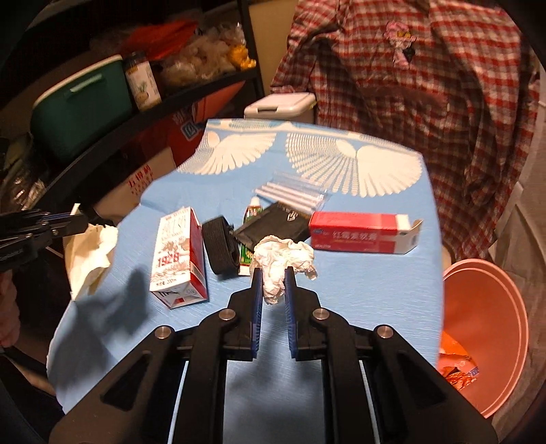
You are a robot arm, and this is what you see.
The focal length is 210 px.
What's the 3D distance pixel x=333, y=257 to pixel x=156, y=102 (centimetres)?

Estimated: 49.5 centimetres.

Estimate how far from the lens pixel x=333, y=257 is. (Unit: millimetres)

Approximately 215 millimetres.

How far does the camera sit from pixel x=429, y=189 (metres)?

About 0.262 metres.

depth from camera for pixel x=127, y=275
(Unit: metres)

0.232 metres or so.

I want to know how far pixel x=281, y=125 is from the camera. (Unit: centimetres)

It's about 42.4 centimetres away.

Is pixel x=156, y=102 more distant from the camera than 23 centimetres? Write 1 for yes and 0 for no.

1

